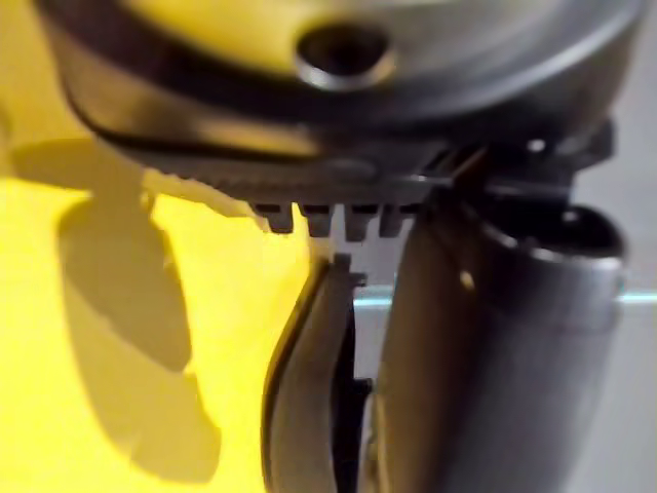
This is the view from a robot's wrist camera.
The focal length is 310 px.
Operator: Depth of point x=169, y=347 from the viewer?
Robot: roughly 3.7 in
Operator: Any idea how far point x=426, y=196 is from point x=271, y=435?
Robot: roughly 4.5 in
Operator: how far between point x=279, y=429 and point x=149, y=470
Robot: roughly 1.9 in
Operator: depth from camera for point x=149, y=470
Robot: roughly 3.2 in
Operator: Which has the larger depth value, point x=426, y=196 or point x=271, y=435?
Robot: point x=271, y=435
